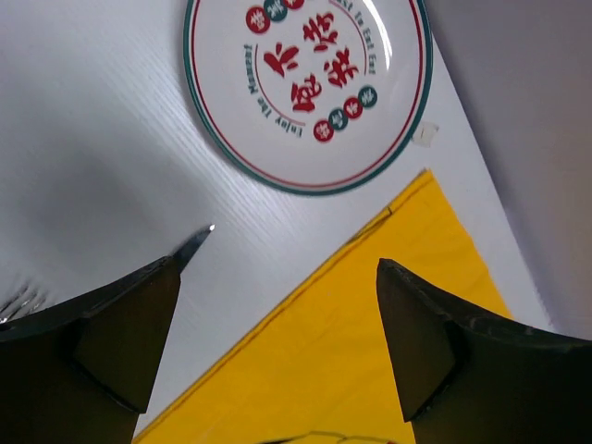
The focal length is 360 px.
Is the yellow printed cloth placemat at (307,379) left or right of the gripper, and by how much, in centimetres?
2.3 cm right

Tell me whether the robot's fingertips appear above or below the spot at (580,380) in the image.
above

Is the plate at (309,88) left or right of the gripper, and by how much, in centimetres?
2.0 cm right

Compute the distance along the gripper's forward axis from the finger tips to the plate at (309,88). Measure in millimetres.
186 mm

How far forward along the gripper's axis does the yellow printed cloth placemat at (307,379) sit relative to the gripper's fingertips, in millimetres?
26 mm

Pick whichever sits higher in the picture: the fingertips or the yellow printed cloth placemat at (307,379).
the fingertips

